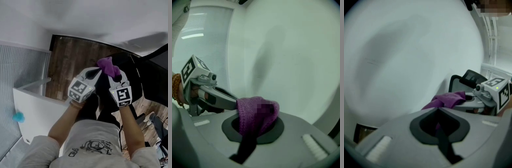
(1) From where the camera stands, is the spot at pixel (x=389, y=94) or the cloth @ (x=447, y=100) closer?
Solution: The cloth @ (x=447, y=100).
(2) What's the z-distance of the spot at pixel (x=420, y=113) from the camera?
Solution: 7.9 centimetres.
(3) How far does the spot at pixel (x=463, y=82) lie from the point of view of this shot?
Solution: 48.8 centimetres.
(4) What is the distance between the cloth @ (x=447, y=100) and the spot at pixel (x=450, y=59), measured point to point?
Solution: 55.4 centimetres.
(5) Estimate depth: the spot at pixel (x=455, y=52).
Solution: 51.4 centimetres.
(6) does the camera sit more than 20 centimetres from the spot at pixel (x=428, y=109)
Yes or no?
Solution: No.
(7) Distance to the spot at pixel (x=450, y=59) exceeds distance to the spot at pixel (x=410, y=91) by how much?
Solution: 8.0 centimetres.
